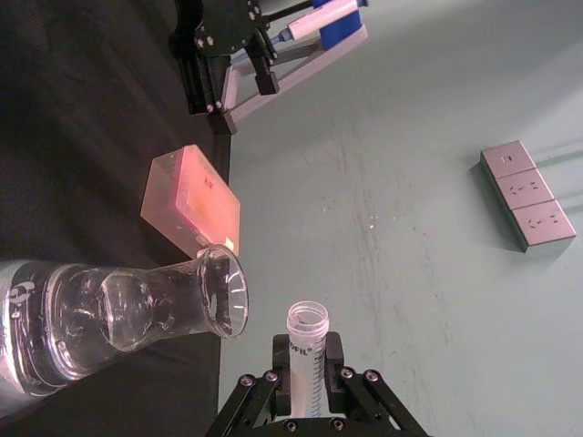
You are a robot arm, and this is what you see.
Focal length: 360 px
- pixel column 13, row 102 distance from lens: 25.0 cm.
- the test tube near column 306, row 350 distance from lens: 14.6 cm.
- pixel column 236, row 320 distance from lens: 17.6 cm.
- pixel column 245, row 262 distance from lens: 91.7 cm.
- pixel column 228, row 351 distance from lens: 81.6 cm.
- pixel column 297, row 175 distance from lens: 99.8 cm.
